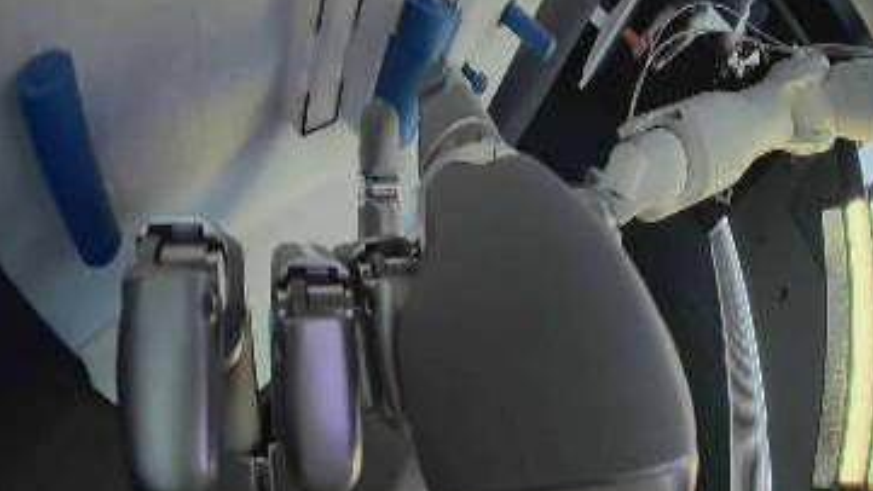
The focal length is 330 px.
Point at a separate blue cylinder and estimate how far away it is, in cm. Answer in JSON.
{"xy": [429, 25], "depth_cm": 11.9}
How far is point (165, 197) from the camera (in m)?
0.092
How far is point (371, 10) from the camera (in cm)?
10.9
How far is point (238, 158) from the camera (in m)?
0.114
